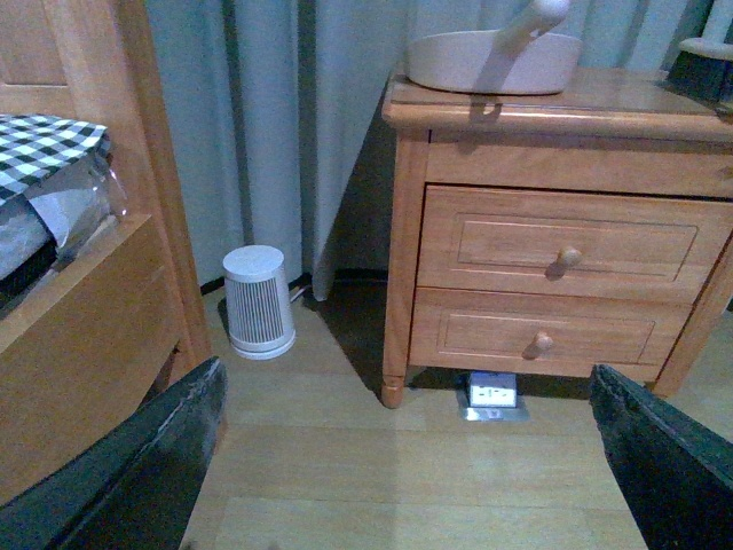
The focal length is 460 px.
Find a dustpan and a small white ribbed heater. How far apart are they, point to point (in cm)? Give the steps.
Dustpan: at (493, 60), depth ≈ 52.3 cm
Small white ribbed heater: at (258, 300), depth ≈ 81.2 cm
Offset across the image ≈ 44.4 cm
Depth offset = 81.2 - 52.3 = 28.9 cm
Total distance = √(offset across the image² + depth offset²) = √(44.4² + 28.9²) = 53.0 cm
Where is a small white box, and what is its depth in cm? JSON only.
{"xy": [493, 393], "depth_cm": 76.9}
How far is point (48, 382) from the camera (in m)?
0.337
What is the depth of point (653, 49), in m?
0.740
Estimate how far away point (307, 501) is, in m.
0.637
